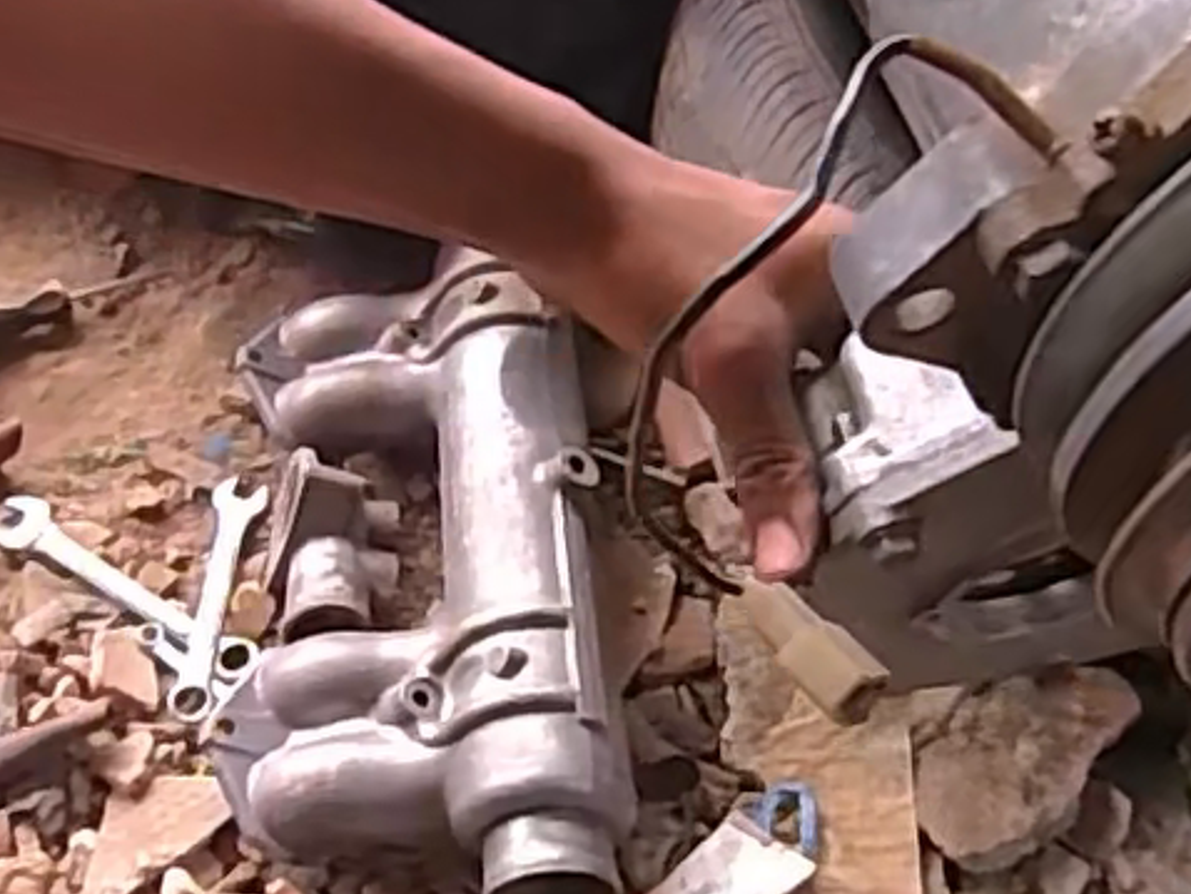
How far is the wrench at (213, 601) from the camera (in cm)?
70.1
